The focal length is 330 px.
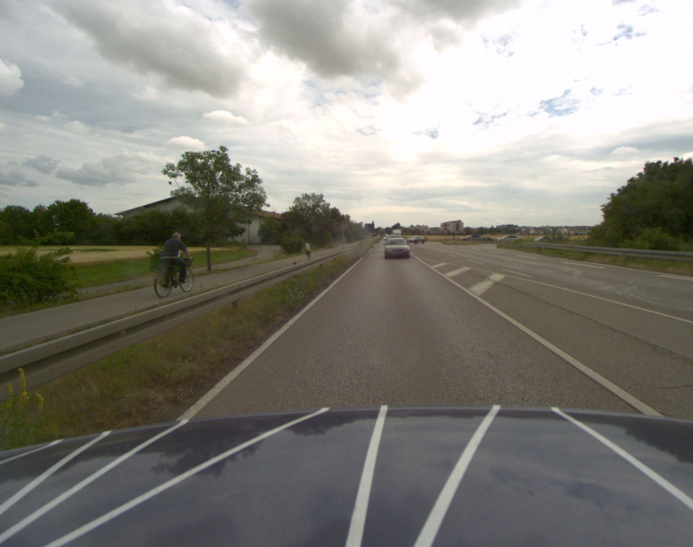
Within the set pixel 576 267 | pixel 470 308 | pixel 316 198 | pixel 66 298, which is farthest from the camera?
pixel 316 198

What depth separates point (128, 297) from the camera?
450 inches

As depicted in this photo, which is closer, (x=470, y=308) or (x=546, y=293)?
(x=470, y=308)

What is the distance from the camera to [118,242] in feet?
186

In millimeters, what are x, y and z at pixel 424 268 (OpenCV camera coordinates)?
(4004, -273, 16232)

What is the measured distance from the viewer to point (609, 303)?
6.97 metres

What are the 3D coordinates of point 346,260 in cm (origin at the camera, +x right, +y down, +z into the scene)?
(17, -82, 1982)

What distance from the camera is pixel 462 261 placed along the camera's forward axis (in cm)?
1942

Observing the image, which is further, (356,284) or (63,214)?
(63,214)

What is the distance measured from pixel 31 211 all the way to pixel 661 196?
84992mm

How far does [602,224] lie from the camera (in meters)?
24.1

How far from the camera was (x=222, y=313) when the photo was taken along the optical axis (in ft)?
18.4

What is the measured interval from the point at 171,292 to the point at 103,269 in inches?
765

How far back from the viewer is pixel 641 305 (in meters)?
6.78

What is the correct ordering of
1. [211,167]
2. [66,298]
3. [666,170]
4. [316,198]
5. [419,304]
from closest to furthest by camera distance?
[419,304] → [66,298] → [211,167] → [666,170] → [316,198]

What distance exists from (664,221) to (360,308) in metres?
24.7

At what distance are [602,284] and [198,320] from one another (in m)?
10.8

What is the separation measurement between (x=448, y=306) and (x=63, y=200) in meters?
71.8

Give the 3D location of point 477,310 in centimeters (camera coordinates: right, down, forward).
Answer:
(288, 79, 702)

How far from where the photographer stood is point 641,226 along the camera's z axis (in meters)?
20.5

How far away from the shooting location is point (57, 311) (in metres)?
9.58

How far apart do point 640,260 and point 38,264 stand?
21.3m
